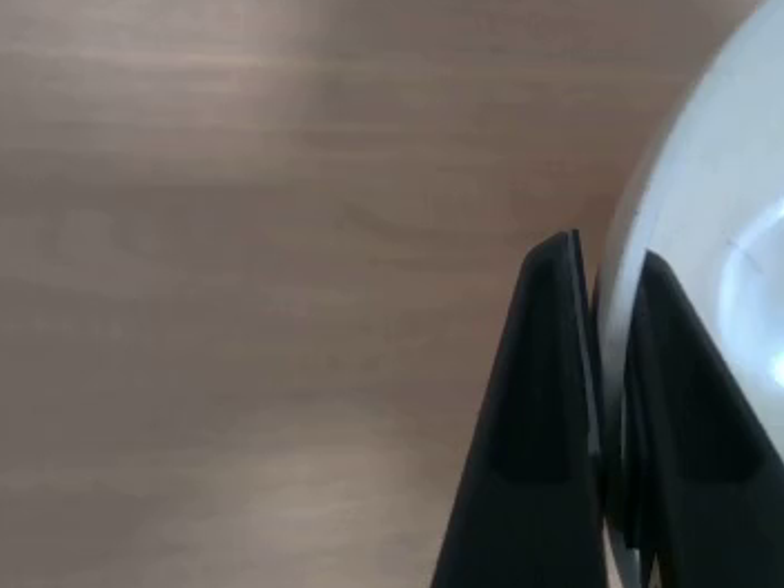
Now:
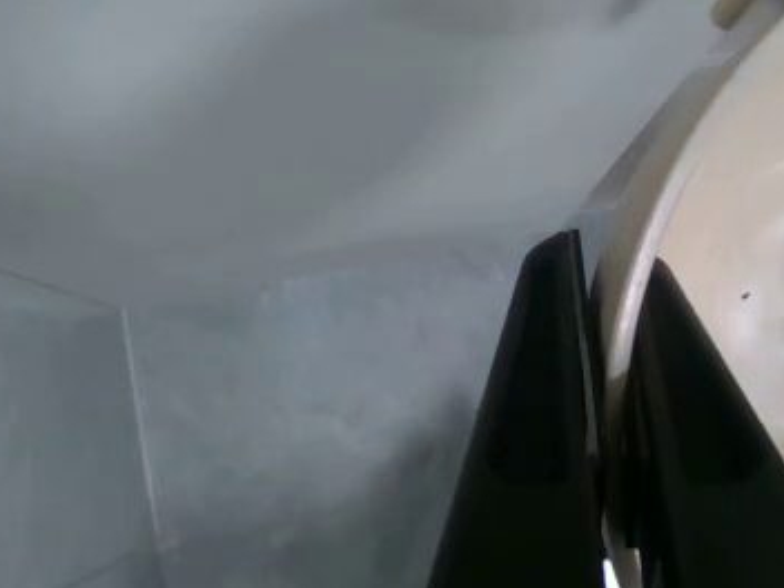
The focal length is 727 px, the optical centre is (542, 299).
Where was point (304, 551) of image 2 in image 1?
out of view
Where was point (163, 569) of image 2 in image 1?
out of view
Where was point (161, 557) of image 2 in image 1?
out of view
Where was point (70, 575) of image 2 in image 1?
out of view
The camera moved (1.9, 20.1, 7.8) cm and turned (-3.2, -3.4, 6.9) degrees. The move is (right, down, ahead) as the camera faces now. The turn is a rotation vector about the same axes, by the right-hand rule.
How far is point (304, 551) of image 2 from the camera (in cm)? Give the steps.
Same point in image 1: out of view, so can't triangulate
Depth ≈ 72.1 cm
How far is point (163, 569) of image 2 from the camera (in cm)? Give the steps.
Same point in image 1: out of view, so can't triangulate
Depth ≈ 68.8 cm
